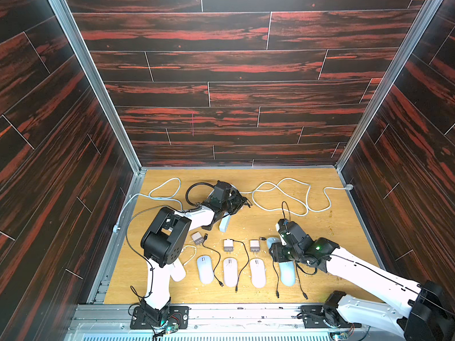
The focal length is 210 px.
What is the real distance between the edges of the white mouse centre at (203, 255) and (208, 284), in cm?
11.1
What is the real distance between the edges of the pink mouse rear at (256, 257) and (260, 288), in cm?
11.7
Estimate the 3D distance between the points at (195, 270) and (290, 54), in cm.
91.1
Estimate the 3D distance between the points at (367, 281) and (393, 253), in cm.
51.6
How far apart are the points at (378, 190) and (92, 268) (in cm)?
127.3
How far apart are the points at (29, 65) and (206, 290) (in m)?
0.909
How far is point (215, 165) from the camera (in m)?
1.274
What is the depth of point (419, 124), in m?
0.733
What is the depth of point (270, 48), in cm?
76.9
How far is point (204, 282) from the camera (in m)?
0.835
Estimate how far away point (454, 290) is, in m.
0.626
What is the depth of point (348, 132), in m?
1.079
